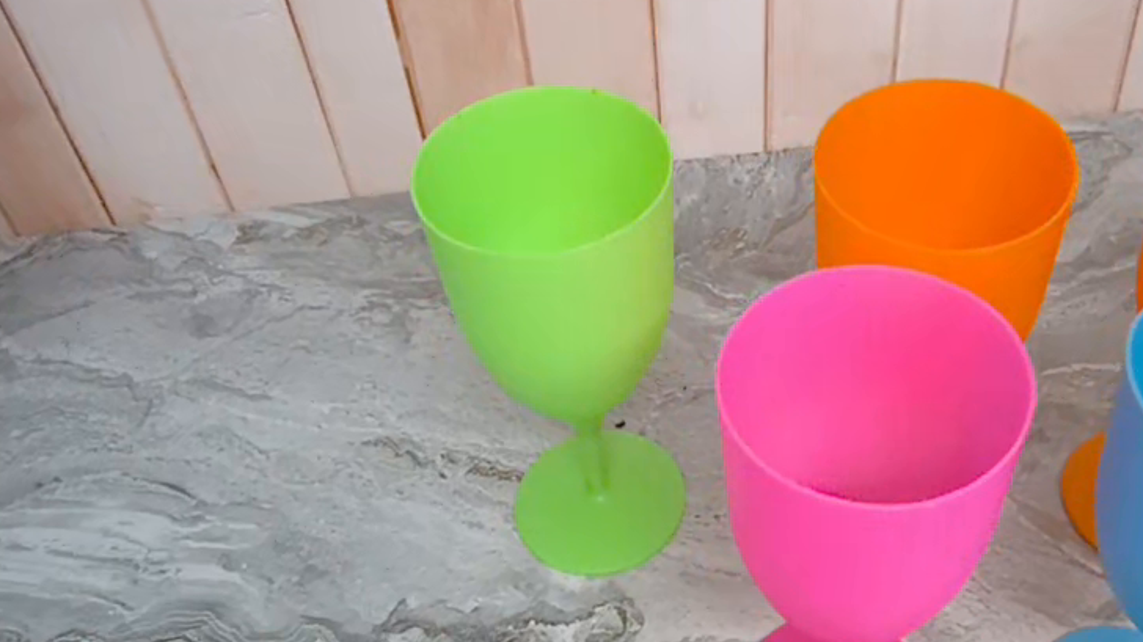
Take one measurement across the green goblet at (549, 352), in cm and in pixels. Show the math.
Physical size ~ 18.4 cm
Edge pixels: (538, 88), (559, 570)
Size in pixels = sqrt((559 - 538)**2 + (570 - 88)**2) = 482 px
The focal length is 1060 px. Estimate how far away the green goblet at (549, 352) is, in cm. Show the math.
Distance = focal length * physical size / size in pixels = 1060 * 18.4 / 482 = 40.5 cm
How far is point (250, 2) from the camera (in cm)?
54.9
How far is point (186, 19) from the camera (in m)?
0.550
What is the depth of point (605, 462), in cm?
46.1
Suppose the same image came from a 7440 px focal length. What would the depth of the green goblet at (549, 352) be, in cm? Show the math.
Distance = focal length * physical size / size in pixels = 7440 * 18.4 / 482 = 284.0 cm
